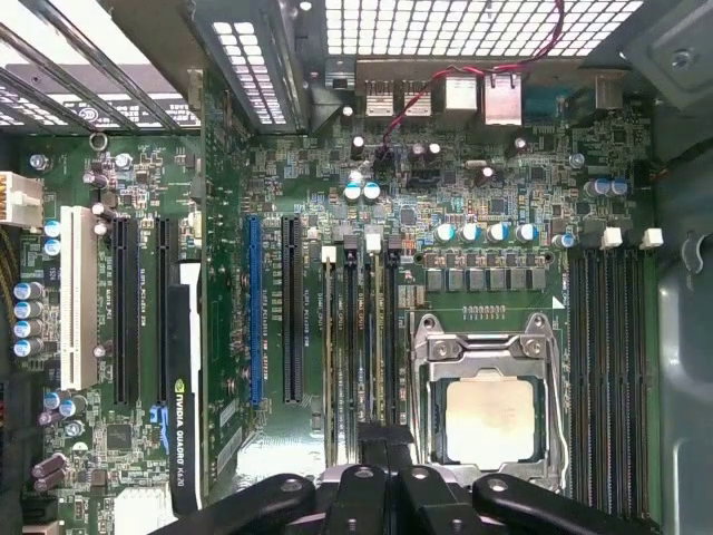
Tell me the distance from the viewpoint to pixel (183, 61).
14.6cm
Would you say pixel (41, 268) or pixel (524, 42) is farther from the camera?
pixel (41, 268)
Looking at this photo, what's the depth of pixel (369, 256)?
21.8cm
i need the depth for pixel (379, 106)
20.8cm
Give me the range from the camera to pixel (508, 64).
19.2cm
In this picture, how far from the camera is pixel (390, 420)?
21.8cm
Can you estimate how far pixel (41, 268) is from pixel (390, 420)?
18.8cm
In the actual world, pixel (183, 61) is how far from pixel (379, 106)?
9.3cm
